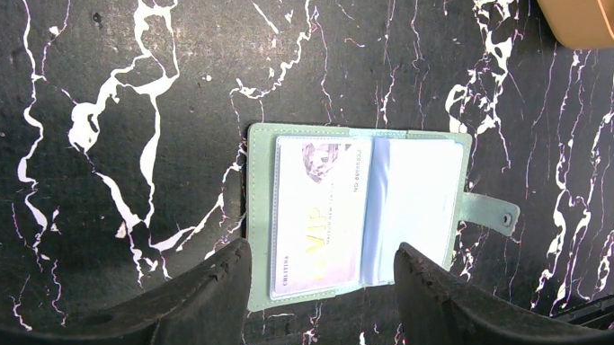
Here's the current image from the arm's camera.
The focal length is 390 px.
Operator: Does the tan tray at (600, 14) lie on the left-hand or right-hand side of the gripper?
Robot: right
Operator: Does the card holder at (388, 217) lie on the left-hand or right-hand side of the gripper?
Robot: right
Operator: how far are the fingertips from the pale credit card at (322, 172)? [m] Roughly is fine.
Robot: 0.08
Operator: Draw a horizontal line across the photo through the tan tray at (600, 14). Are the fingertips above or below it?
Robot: below
